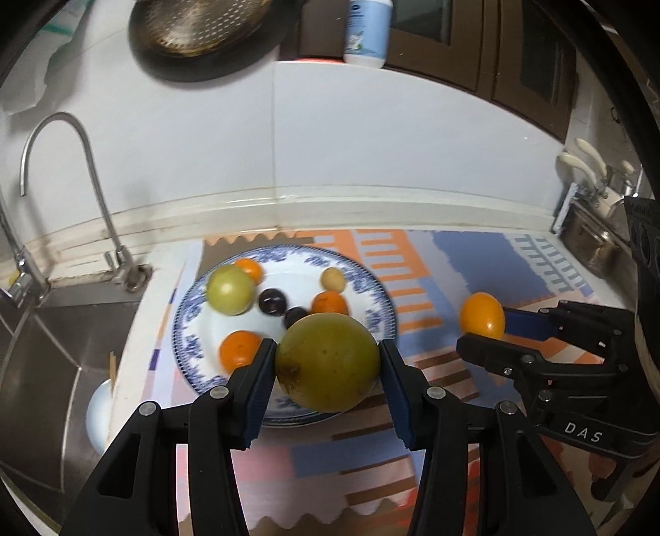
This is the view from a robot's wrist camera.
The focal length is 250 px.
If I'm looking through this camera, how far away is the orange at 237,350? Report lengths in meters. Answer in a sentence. The z-distance from the camera to the orange at 237,350 is 0.179 m.
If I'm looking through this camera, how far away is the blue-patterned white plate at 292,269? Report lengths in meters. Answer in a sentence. The z-distance from the camera to the blue-patterned white plate at 292,269 is 0.297 m.
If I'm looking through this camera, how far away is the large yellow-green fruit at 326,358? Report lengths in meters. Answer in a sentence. The z-distance from the camera to the large yellow-green fruit at 326,358 is 0.098 m.
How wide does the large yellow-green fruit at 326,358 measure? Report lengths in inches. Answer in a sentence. The span of the large yellow-green fruit at 326,358 from edge to edge is 1.8 in.
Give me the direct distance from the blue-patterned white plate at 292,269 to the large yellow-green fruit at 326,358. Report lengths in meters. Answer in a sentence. Measured in 3D, the distance from the blue-patterned white plate at 292,269 to the large yellow-green fruit at 326,358 is 0.208 m.
